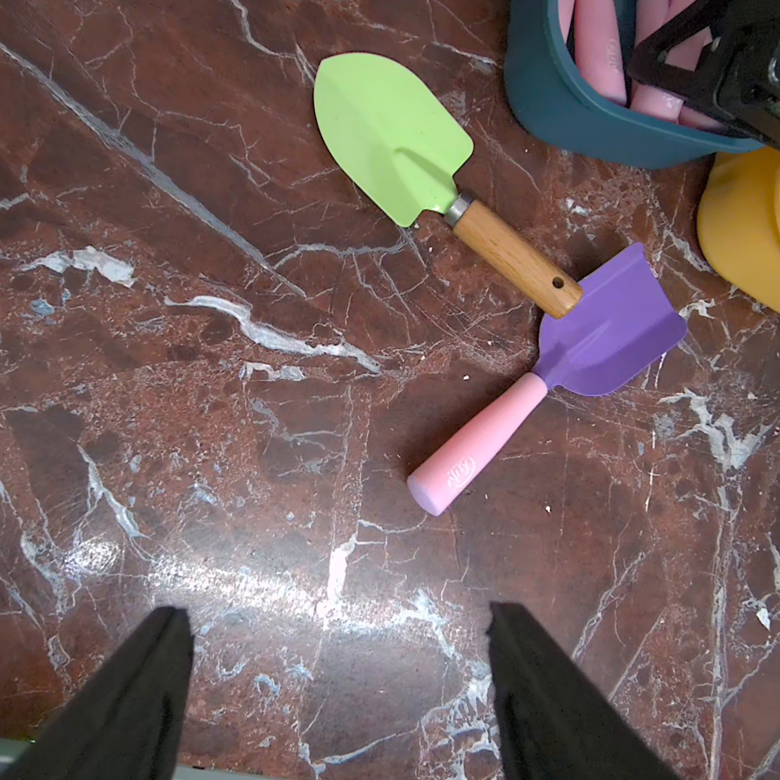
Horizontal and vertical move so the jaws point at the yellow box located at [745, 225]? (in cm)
24.6 cm to the right; 2.9 cm up
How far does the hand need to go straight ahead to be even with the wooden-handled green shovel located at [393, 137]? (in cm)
approx. 24.4 cm
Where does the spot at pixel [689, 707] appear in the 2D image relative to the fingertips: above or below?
below
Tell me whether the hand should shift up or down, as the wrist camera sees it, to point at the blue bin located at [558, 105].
up
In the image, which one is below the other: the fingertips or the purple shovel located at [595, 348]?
the fingertips
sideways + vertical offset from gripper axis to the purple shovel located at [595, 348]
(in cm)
16.6 cm to the right; 4.1 cm down
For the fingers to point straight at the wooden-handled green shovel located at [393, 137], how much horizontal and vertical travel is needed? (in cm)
3.4 cm to the right; 7.3 cm up
